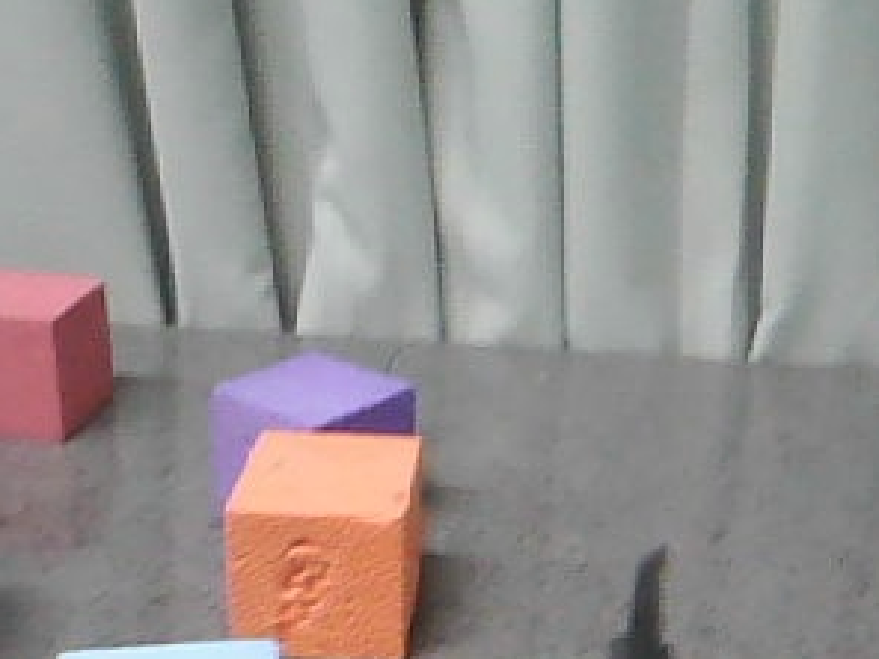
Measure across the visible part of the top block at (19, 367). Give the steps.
True size ≈ 7.9 cm
Edges: (19, 271), (19, 437)
Size in the image = 437 - 271 = 166 px
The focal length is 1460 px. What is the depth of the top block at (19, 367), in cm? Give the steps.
Depth = focal length * true size / size in the image = 1460 * 7.9 / 166 = 69.5 cm
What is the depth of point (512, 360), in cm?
79.8
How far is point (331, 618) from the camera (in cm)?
50.6
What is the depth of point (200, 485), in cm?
63.6
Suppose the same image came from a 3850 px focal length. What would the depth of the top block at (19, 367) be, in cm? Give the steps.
Depth = focal length * true size / size in the image = 3850 * 7.9 / 166 = 183.2 cm
